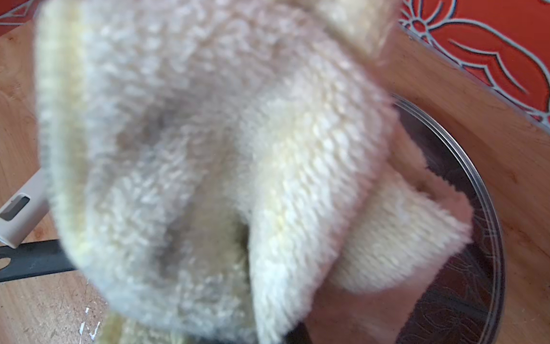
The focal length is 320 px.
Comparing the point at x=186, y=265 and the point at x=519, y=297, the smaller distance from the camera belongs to the point at x=186, y=265.
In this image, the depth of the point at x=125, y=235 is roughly 0.064 m.
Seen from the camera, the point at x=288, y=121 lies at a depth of 0.062 m.
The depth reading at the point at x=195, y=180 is 0.066 m.
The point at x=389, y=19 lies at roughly 0.061 m from the camera.
